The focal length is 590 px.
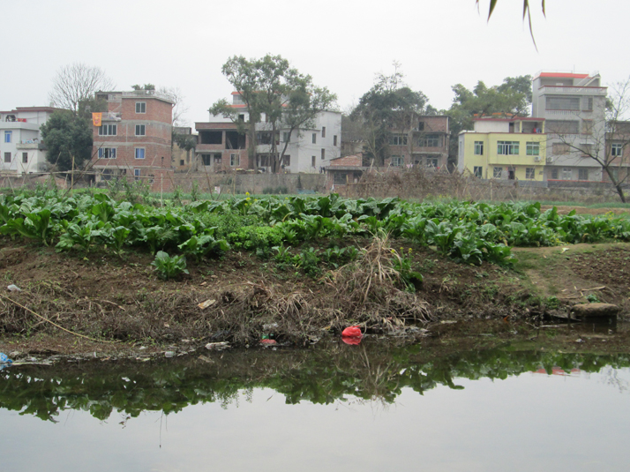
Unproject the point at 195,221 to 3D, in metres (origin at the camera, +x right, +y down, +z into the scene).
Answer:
(-1.75, -0.21, 8.72)

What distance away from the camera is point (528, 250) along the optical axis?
10491 mm

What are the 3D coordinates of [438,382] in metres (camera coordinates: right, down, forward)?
(1.27, 1.50, 6.08)

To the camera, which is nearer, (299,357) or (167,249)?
(299,357)

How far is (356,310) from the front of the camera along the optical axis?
8087 millimetres

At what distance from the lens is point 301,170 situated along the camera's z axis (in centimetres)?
6151

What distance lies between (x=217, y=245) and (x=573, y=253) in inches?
242

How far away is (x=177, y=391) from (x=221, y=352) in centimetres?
137

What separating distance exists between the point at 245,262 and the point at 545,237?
5619 millimetres

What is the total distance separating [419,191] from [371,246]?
48.3 feet

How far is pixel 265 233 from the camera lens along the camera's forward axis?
9222 mm

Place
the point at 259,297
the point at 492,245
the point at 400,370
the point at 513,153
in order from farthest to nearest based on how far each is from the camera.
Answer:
1. the point at 513,153
2. the point at 492,245
3. the point at 259,297
4. the point at 400,370

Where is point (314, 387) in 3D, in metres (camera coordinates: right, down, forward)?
(0.00, 1.49, 5.84)

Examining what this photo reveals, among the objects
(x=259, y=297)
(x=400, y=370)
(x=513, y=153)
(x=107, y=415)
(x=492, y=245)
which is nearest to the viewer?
(x=107, y=415)

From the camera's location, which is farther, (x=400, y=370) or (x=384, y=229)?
(x=384, y=229)

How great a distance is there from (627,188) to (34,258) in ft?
163

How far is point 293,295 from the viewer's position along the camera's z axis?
7.78 meters

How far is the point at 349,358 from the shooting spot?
268 inches

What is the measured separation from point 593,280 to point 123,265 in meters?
7.31

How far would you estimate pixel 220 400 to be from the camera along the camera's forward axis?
5449 millimetres

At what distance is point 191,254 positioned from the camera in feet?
28.2

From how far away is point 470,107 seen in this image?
225 feet

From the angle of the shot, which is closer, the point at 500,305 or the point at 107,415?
the point at 107,415
